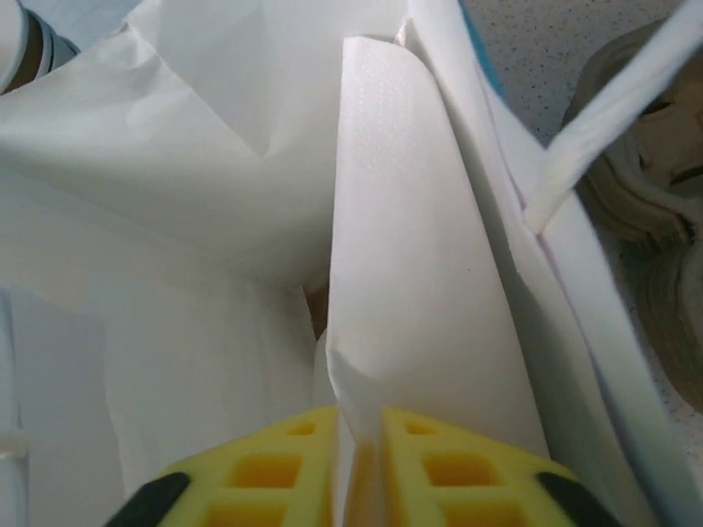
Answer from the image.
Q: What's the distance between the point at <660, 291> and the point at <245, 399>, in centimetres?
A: 20.9 centimetres or so.
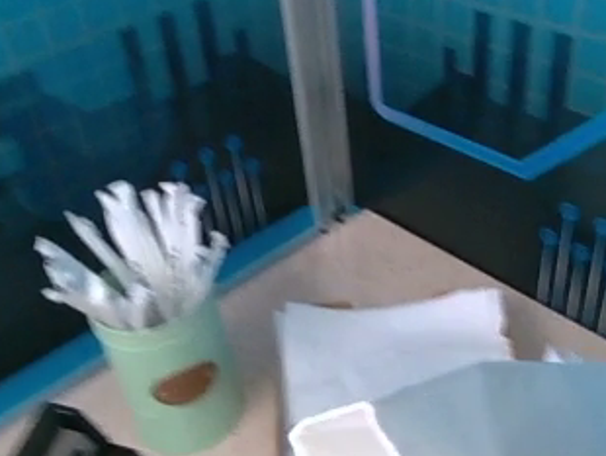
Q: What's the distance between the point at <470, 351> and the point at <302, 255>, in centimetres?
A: 27.9 centimetres or so.
